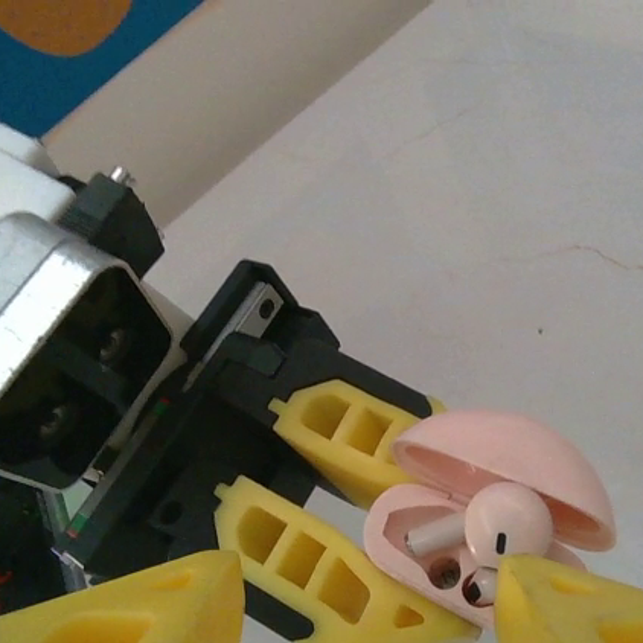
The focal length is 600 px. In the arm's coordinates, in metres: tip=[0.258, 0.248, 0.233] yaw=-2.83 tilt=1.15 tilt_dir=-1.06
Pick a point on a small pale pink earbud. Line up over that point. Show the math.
Small pale pink earbud: at (505, 518)
Spot straight below the gripper: (447, 635)
Gap right in the picture ≈ 0.019 m
Gap up in the picture ≈ 0.013 m
Picture right, in the arm's axes = (cos(yaw), sin(yaw)) = (cos(-2.83), sin(-2.83)) = (-0.952, -0.307)
Picture up, in the arm's axes = (-sin(yaw), cos(yaw)) = (0.307, -0.952)
Move = gap right × picture right + gap up × picture up = 0.019 × (-0.952, -0.307) + 0.013 × (0.307, -0.952) = (-0.014, -0.018) m
New position = tip + move = (0.258, 0.248) + (-0.014, -0.018) = (0.244, 0.230) m
Length of the move = √((-0.014)² + (-0.018)²) = 0.023 m
Lined up before moving (within 0.02 m)? 0.023 ≥ 0.02, so no
